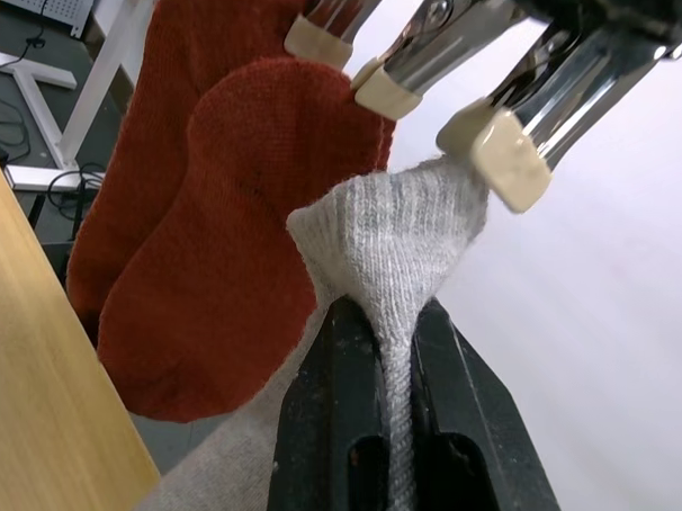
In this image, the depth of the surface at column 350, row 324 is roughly 7.3 cm.
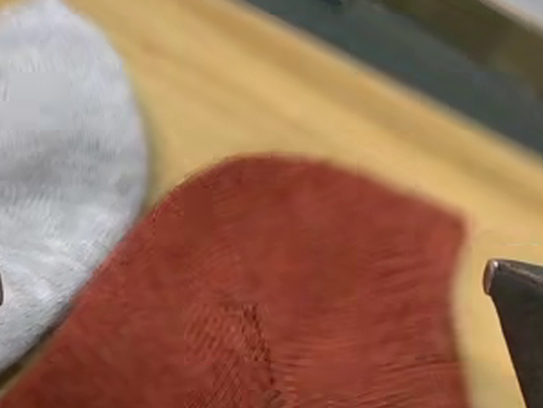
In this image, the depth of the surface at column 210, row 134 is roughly 22.8 cm.
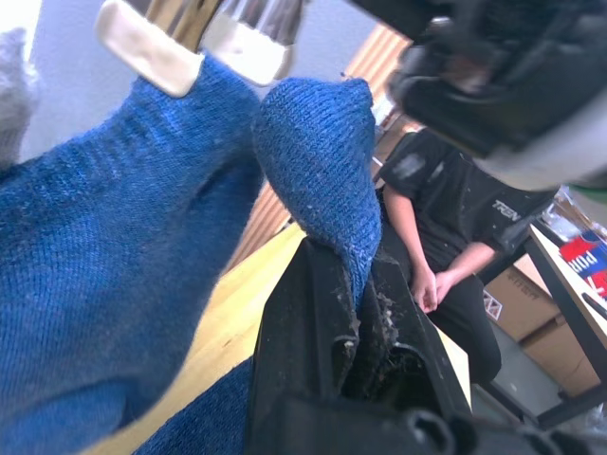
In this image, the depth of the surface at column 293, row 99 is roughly 7.7 cm.
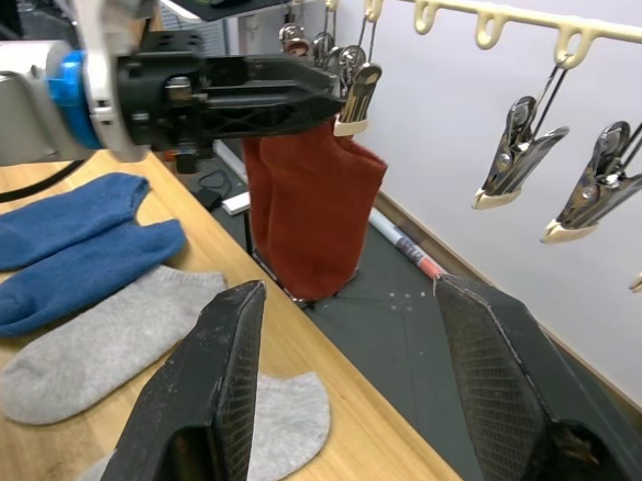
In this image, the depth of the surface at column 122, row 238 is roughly 45.7 cm.
